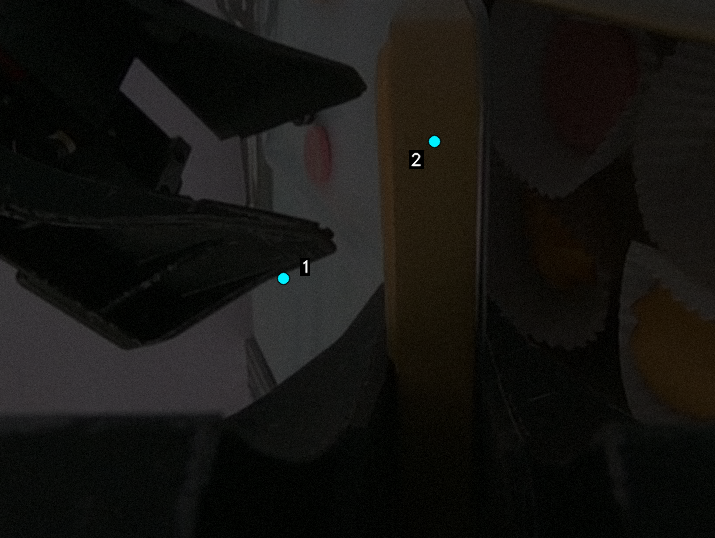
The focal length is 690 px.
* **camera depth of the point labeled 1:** 0.730 m
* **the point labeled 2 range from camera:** 0.084 m
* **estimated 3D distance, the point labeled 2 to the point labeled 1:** 0.652 m
